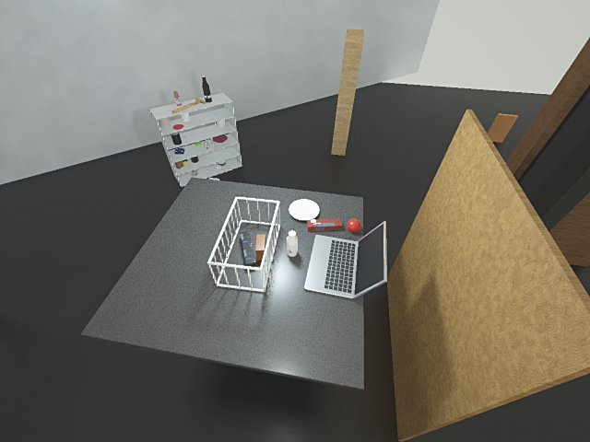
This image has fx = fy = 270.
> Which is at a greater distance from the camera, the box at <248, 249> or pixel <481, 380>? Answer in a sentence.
Of the pair the box at <248, 249> and pixel <481, 380>, the one farther out is the box at <248, 249>.
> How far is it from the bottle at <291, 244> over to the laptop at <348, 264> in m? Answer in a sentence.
The bottle at <291, 244> and the laptop at <348, 264> sit about 0.27 m from each other.
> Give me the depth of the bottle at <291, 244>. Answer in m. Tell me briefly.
The depth at the bottle at <291, 244> is 1.19 m.
